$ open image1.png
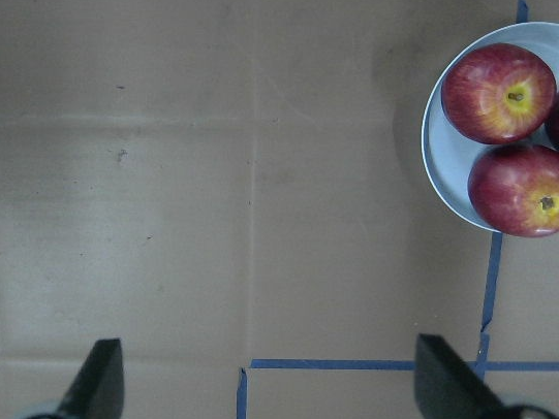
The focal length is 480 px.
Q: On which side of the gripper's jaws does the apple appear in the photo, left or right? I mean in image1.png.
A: Right.
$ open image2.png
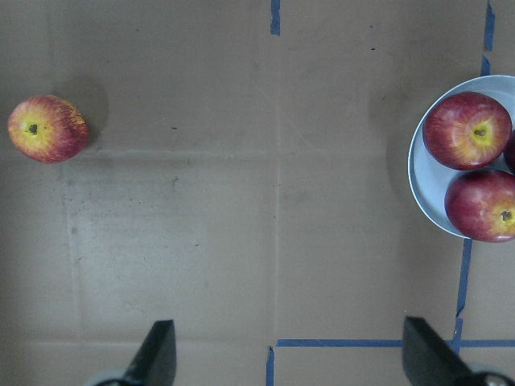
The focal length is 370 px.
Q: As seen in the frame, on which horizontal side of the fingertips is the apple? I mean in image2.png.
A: Left.
